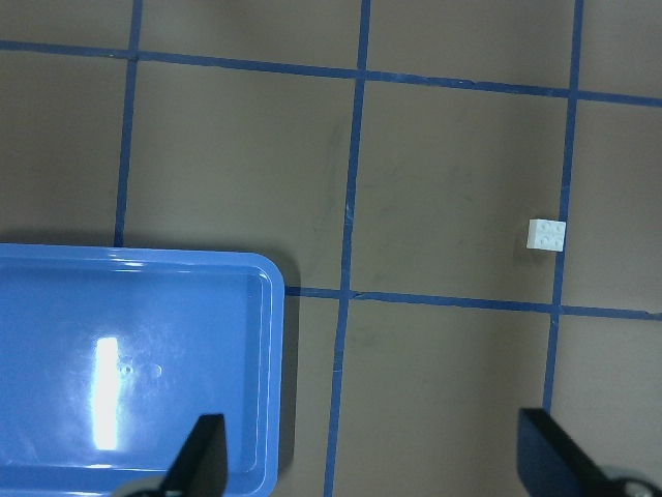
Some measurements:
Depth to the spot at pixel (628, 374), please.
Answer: 54.2 cm
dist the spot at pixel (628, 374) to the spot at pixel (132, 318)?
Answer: 55.2 cm
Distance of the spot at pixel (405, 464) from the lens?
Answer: 53.3 cm
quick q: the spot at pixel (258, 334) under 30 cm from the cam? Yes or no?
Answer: no
